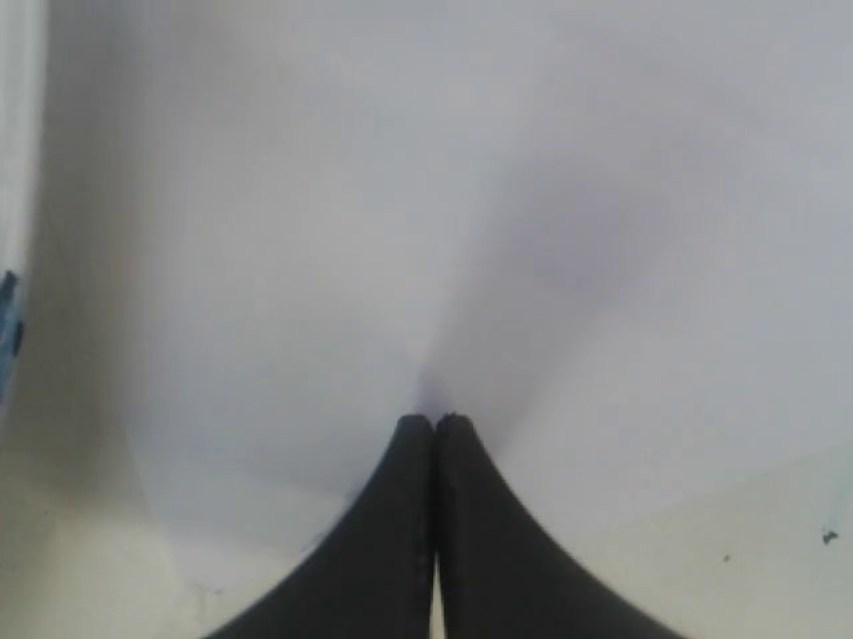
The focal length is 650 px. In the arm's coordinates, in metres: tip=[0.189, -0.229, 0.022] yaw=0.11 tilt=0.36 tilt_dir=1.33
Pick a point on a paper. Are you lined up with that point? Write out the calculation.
Paper: at (557, 222)
Going straight down, the gripper lands at: (428, 458)
Offset right in the image ≈ 0.024 m
Offset up in the image ≈ 0.045 m
Image right, in the arm's axes = (cos(yaw), sin(yaw)) = (cos(0.11), sin(0.11)) = (0.994, 0.110)
Image up, in the arm's axes = (-sin(yaw), cos(yaw)) = (-0.110, 0.994)
Move = offset right × image right + offset up × image up = 0.024 × (0.994, 0.110) + 0.045 × (-0.110, 0.994) = (0.019, 0.047) m
Target = tip + move = (0.189, -0.229) + (0.019, 0.047) = (0.208, -0.182) m
Length of the move = √(0.019² + 0.047²) = 0.051 m
Lined up (within 0.02 m)? 0.051 ≥ 0.02, so no
